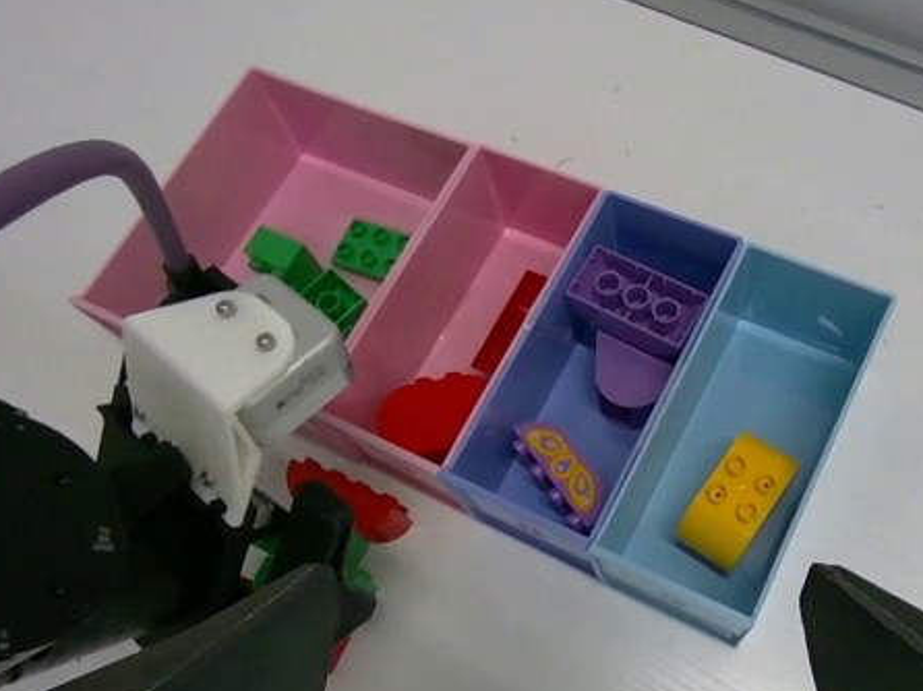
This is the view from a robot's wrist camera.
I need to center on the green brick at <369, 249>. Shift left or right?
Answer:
left
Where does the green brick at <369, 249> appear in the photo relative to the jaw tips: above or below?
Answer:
above
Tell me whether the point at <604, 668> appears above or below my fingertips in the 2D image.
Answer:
below
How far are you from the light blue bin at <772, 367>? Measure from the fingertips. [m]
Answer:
0.311
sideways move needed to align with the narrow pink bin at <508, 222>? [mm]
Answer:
left by 38
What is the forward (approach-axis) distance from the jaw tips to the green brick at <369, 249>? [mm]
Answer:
321
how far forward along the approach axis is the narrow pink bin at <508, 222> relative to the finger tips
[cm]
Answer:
33.5
